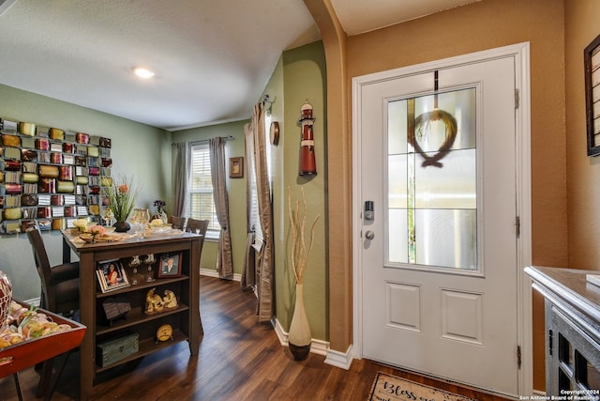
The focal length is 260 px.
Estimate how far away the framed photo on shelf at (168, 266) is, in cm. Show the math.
Edge pixels: (169, 252), (169, 277)
Physical size ≈ 18.0 cm
Size in the image = 277 − 252 = 25 px
Depth = focal length × physical size / size in the image = 260 × 18.0 / 25 = 187.2 cm
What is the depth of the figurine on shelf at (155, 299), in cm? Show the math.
Edge pixels: (153, 288), (153, 313)
Physical size ≈ 18.1 cm
Size in the image = 313 − 288 = 25 px
Depth = focal length × physical size / size in the image = 260 × 18.1 / 25 = 188.2 cm
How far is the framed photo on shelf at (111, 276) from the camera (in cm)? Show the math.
Edge pixels: (107, 260), (116, 290)
Physical size ≈ 19.3 cm
Size in the image = √((116 − 107)² + (290 − 260)²) = 31 px
Depth = focal length × physical size / size in the image = 260 × 19.3 / 31 = 161.9 cm
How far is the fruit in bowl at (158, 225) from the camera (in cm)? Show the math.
Edge pixels: (148, 225), (170, 225)
Physical size ≈ 18.0 cm
Size in the image = 170 − 148 = 22 px
Depth = focal length × physical size / size in the image = 260 × 18.0 / 22 = 212.7 cm
